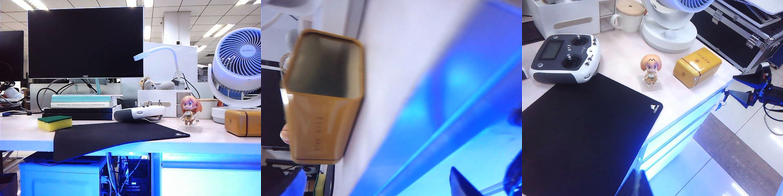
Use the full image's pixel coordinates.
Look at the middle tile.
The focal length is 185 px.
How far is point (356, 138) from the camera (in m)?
0.165
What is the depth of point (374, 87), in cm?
12.9
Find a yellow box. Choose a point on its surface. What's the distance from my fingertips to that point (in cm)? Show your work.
Where the fingertips would meet: pixel (376, 169), depth ≈ 9.6 cm
Yellow box: pixel (322, 95), depth ≈ 14.0 cm
Ahead = object depth - fingertip depth = 14.0 - 9.6 = 4.4 cm
Right of the fingertips ≈ -4.5 cm
Down from the fingertips ≈ -3.8 cm
Distance = √(ahead² + right² + down²) = √(4.4² + (-4.5)² + (-3.8)²) = 7.4 cm
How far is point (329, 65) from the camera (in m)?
0.162
